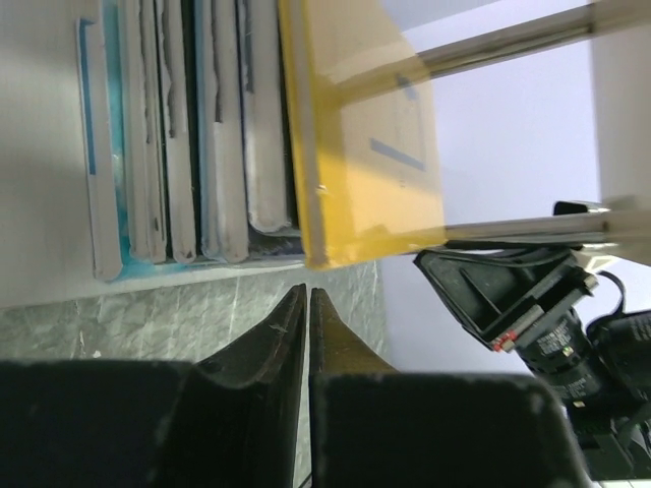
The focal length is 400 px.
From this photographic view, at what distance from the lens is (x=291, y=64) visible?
15.8 cm

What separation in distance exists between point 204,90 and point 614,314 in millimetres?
360

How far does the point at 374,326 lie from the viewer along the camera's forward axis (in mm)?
755

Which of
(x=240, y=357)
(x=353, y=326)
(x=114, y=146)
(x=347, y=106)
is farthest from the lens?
(x=353, y=326)

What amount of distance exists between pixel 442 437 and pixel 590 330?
37.9 cm

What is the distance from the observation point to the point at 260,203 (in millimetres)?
169

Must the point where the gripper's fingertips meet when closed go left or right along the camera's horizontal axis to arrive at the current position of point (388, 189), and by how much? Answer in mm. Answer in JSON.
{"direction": "right", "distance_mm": 42}

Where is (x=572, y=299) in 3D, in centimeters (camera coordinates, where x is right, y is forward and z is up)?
(18.9, 30.1, -4.0)

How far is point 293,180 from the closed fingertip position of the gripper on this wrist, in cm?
4.9

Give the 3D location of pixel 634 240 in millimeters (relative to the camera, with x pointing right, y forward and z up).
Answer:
(207, 262, 4)

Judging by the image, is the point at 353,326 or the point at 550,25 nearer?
the point at 550,25

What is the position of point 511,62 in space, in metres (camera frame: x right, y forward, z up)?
(0.331, 0.697, 0.326)

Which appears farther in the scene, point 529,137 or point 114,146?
point 529,137

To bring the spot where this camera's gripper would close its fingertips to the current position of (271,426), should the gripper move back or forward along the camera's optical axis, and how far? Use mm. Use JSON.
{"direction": "back", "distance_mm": 94}

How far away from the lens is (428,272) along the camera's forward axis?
31.2cm

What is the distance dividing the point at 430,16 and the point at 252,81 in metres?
0.71

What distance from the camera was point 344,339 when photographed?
0.09 metres

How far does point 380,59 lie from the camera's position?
235 millimetres

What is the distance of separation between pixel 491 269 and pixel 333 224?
193 mm

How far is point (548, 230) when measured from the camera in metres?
0.31

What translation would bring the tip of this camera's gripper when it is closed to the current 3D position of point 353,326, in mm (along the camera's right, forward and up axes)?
(55, 523, -118)

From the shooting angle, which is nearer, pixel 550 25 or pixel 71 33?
pixel 71 33

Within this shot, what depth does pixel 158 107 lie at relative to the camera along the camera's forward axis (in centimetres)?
20.1

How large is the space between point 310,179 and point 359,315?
56.9cm

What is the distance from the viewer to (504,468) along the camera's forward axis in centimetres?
2.9

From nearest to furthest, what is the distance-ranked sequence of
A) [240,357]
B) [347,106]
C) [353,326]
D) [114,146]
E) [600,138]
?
[240,357] → [347,106] → [114,146] → [600,138] → [353,326]

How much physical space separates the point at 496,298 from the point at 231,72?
24.7 cm
